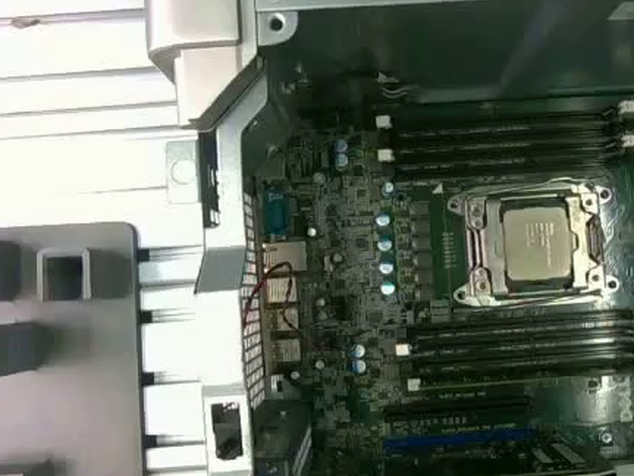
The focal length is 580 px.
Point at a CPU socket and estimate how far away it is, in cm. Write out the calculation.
Position in the image: (534, 235)
Edges: (467, 248), (603, 239)
Span in the image = sqrt((603 - 467)^2 + (248 - 239)^2) = 136 px
True span ≈ 8.4 cm
Depth = focal length * true span / span in the image = 580 * 8.4 / 136 = 35.8 cm
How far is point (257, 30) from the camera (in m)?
0.21
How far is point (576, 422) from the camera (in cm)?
35.7
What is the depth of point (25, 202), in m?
0.37
